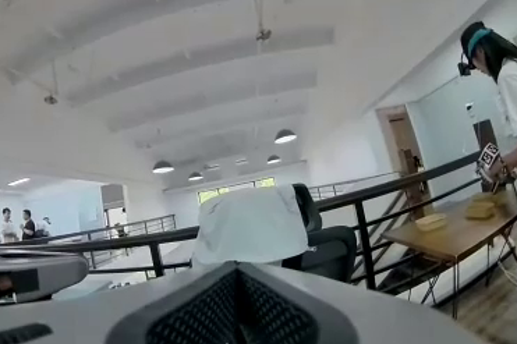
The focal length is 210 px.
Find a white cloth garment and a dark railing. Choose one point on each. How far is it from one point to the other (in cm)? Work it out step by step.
White cloth garment: at (257, 226), depth: about 51.1 cm
Dark railing: at (360, 198), depth: about 136.4 cm
Difference in the image plane: about 84.4 cm
Depth difference = 136.4 - 51.1 = 85.3 cm
Straight-line distance = sqrt(difference in the image plane^2 + depth difference^2) = sqrt(84.4^2 + 85.3^2) = 120.0 cm
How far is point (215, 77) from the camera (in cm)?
455.7
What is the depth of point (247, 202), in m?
0.546
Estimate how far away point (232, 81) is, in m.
4.863
